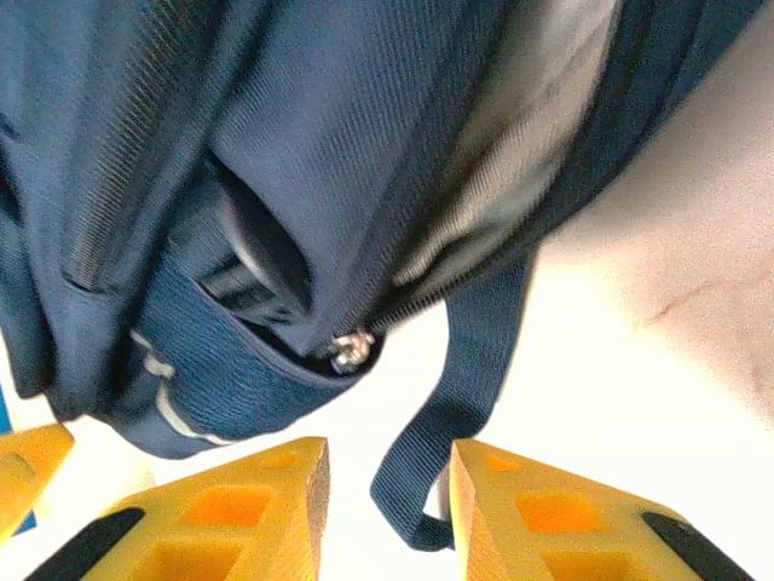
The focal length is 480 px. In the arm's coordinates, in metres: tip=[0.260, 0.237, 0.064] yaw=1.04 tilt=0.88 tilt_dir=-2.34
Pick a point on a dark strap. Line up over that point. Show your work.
Dark strap: pixel (485, 311)
Where the gripper would land: (541, 381)
Offset right in the image ≈ -0.017 m
Offset up in the image ≈ 0.015 m
Image right, in the arm's axes = (cos(yaw), sin(yaw)) = (cos(1.04), sin(1.04)) = (0.506, 0.862)
Image up, in the arm's axes = (-sin(yaw), cos(yaw)) = (-0.862, 0.506)
Move = offset right × image right + offset up × image up = -0.017 × (0.506, 0.862) + 0.015 × (-0.862, 0.506) = (-0.022, -0.007) m
New position = tip + move = (0.260, 0.237) + (-0.022, -0.007) = (0.238, 0.230) m
Length of the move = √((-0.022)² + (-0.007)²) = 0.023 m
Lined up already (within 0.02 m)? 0.023 ≥ 0.02, so no
